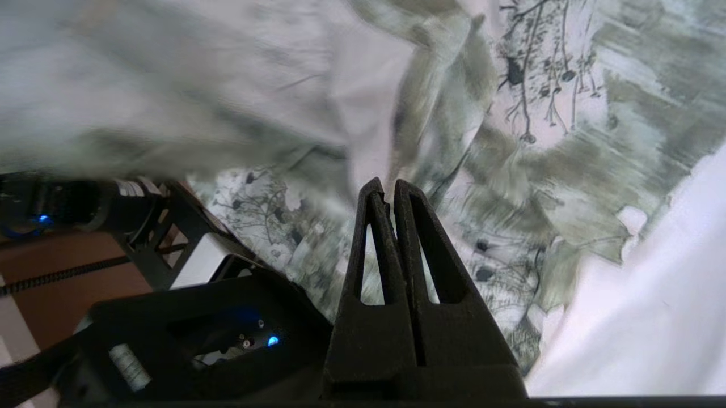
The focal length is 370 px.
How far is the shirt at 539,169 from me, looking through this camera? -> 28.2 centimeters
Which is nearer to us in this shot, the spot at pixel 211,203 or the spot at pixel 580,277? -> the spot at pixel 580,277
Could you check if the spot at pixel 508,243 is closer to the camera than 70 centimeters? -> yes
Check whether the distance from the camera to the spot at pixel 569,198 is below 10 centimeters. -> no
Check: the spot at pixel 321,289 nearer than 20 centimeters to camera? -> no
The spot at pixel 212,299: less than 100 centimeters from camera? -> yes
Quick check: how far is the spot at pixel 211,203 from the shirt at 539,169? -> 41.2 centimeters
